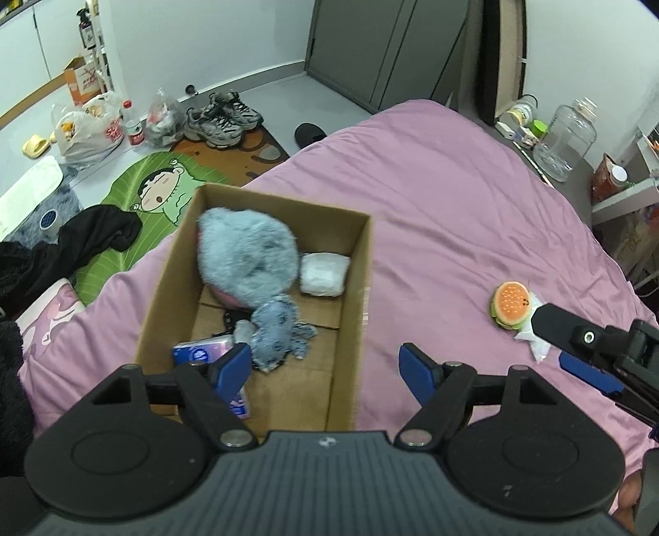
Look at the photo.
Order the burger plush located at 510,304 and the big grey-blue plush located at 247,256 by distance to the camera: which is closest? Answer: The big grey-blue plush
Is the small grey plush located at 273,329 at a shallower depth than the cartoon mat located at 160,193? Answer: Yes
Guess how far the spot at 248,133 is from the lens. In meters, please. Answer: Around 1.022 m
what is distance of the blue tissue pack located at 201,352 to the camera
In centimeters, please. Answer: Around 22.0 cm
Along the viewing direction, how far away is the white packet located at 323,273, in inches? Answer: Around 10.8 in
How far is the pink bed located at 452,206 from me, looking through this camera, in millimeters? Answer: Around 382 mm
